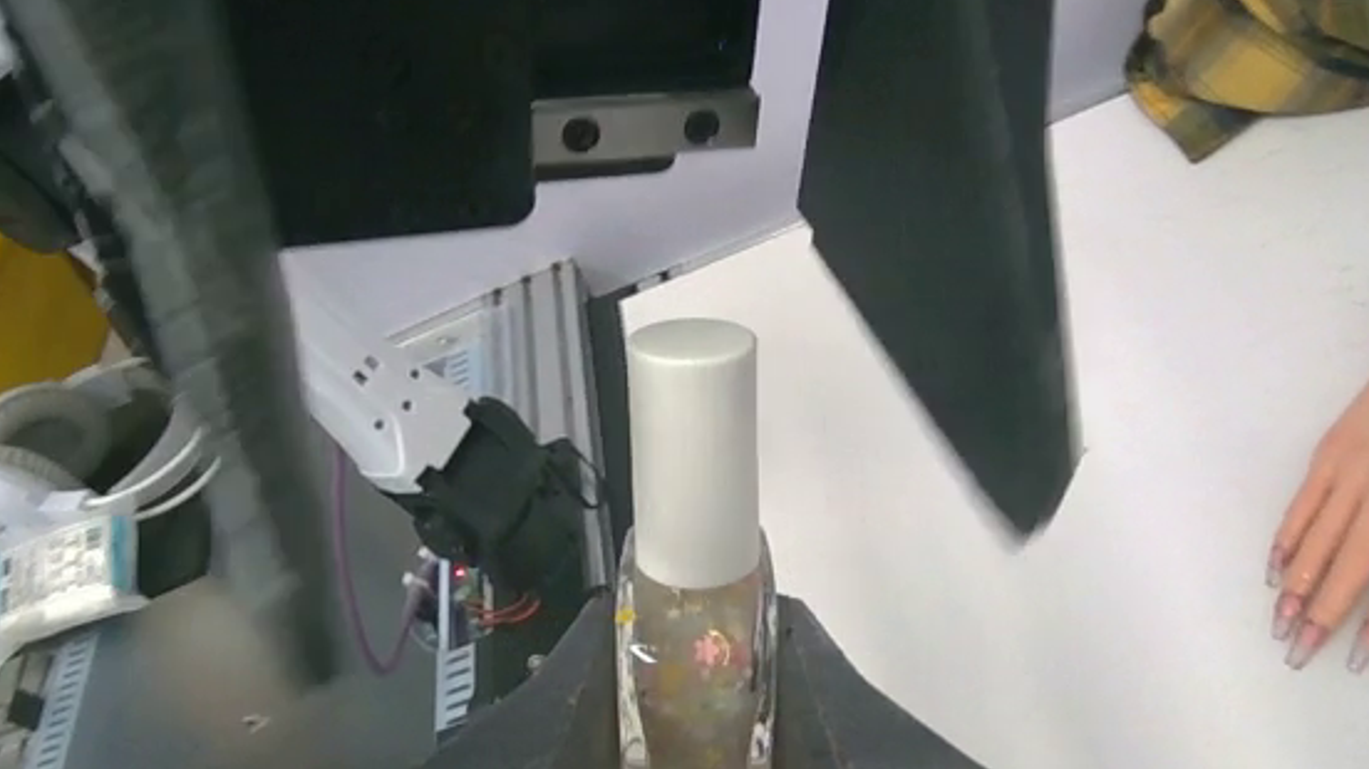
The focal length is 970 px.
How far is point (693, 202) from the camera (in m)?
0.819
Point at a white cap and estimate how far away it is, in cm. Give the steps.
Position in the image: (693, 365)
Edges: (690, 320), (697, 588)
Size in the image = √((697 - 690)² + (588 - 320)²) = 268 px
Physical size ≈ 3.2 cm
Depth = focal length · physical size / size in the image = 970 · 3.2 / 268 = 11.6 cm
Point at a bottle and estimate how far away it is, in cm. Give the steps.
Position in the image: (698, 601)
Edges: (621, 579), (772, 579)
Size in the image = 772 - 621 = 151 px
Physical size ≈ 1.9 cm
Depth = focal length · physical size / size in the image = 970 · 1.9 / 151 = 12.2 cm
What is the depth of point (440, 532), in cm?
57.5
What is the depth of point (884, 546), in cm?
58.3
